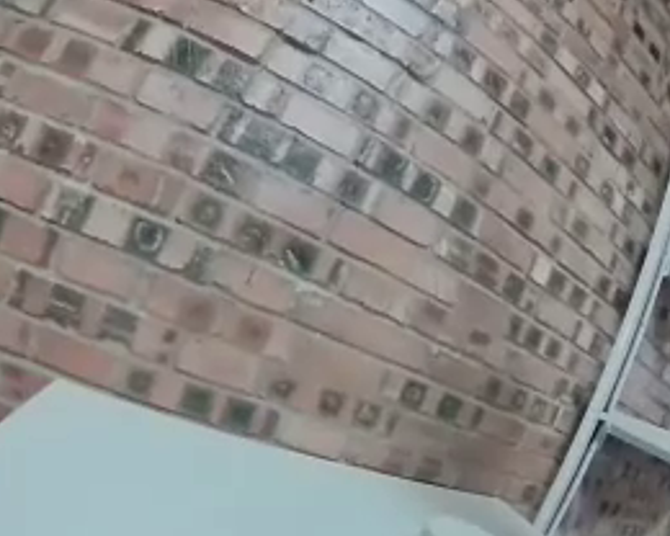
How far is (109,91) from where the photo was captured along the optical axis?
49.1cm

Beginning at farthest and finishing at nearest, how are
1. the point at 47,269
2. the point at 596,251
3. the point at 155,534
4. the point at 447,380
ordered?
the point at 596,251, the point at 447,380, the point at 47,269, the point at 155,534

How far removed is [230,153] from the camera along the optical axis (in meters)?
0.53

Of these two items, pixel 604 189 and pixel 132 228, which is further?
pixel 604 189

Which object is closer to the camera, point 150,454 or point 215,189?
point 150,454

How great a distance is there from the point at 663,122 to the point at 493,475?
973 millimetres

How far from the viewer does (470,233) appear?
0.63 meters

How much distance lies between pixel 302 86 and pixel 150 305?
365mm

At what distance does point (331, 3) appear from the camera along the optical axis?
56.9cm

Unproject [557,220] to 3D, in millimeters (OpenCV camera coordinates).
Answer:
(421, -107, 682)

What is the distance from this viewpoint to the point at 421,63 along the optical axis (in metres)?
0.61

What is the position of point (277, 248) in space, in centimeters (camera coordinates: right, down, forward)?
(-8.0, -2.7, 54.6)

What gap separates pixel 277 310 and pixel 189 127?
0.896 feet

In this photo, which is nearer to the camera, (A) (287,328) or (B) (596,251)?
(A) (287,328)

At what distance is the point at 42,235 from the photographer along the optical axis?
467 mm

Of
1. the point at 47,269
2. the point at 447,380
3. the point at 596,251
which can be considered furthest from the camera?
the point at 596,251

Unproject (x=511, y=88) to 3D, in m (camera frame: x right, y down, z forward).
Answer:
(0.305, -0.337, 0.653)

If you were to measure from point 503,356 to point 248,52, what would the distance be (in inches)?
25.16

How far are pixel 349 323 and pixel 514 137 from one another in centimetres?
44.4

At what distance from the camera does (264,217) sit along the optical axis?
21.38 inches

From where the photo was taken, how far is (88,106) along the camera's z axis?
484 millimetres

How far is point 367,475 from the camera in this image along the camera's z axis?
1.804 ft

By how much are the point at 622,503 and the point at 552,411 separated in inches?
20.57
